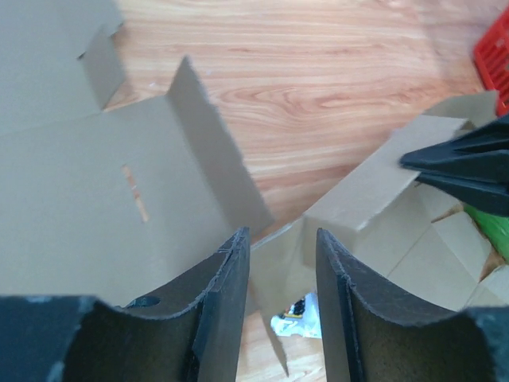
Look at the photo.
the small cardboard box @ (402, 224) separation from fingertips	11.2 inches
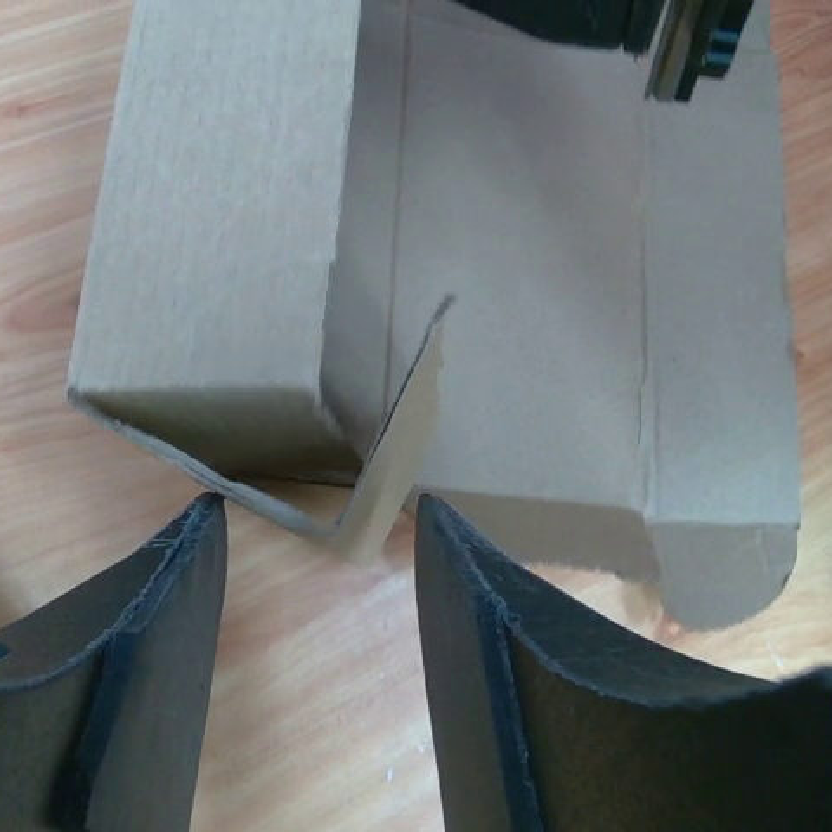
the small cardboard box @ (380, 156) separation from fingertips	6.0 inches
